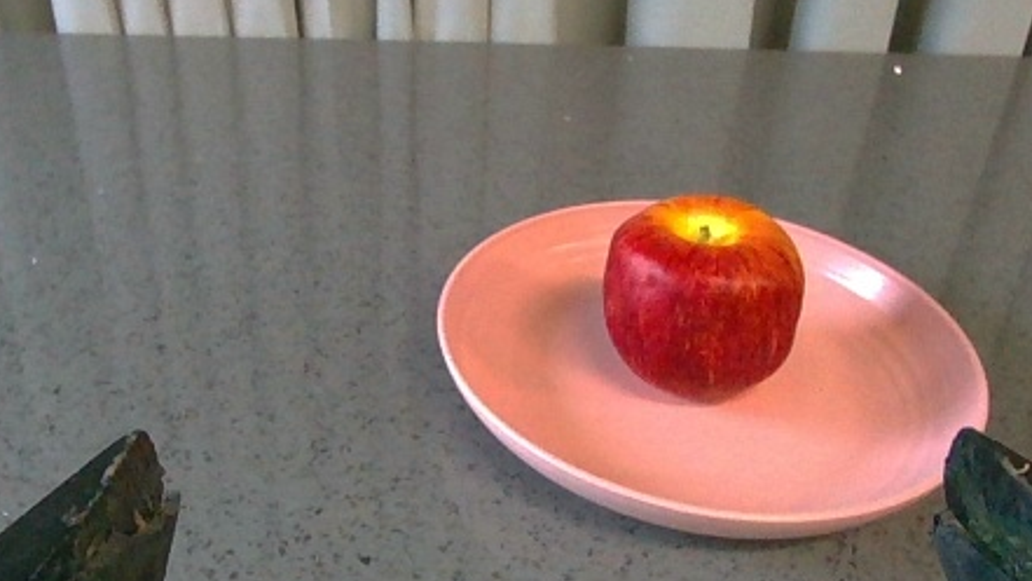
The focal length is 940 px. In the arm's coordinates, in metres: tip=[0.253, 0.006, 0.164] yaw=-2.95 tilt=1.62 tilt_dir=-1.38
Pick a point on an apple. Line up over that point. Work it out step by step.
Apple: pixel (703, 296)
Spot straight below the gripper: below the image
Offset right in the image ≈ 0.077 m
Offset up in the image ≈ 0.188 m
Image right, in the arm's axes = (cos(yaw), sin(yaw)) = (cos(-2.95), sin(-2.95)) = (-0.982, -0.190)
Image up, in the arm's axes = (-sin(yaw), cos(yaw)) = (0.190, -0.982)
Move = offset right × image right + offset up × image up = 0.077 × (-0.982, -0.190) + 0.188 × (0.190, -0.982) = (-0.040, -0.199) m
Target = tip + move = (0.253, 0.006) + (-0.040, -0.199) = (0.213, -0.193) m
Length of the move = √((-0.040)² + (-0.199)²) = 0.203 m
Lined up before moving (within 0.02 m)? 0.203 ≥ 0.02, so no
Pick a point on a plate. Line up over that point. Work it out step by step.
Plate: pixel (831, 448)
Spot straight below the gripper: below the image
Offset right in the image ≈ 0.129 m
Offset up in the image ≈ 0.177 m
Image right, in the arm's axes = (cos(yaw), sin(yaw)) = (cos(-2.95), sin(-2.95)) = (-0.982, -0.190)
Image up, in the arm's axes = (-sin(yaw), cos(yaw)) = (0.190, -0.982)
Move = offset right × image right + offset up × image up = 0.129 × (-0.982, -0.190) + 0.177 × (0.190, -0.982) = (-0.093, -0.198) m
Target = tip + move = (0.253, 0.006) + (-0.093, -0.198) = (0.160, -0.192) m
Length of the move = √((-0.093)² + (-0.198)²) = 0.219 m
Lined up before moving (within 0.02 m)? 0.219 ≥ 0.02, so no
